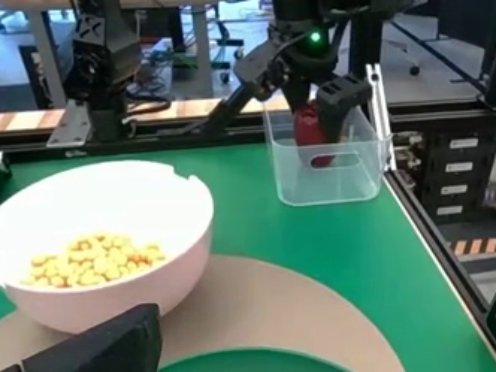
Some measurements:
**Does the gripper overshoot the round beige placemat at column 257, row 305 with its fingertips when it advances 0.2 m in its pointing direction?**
no

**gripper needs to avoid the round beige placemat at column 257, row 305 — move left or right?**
right

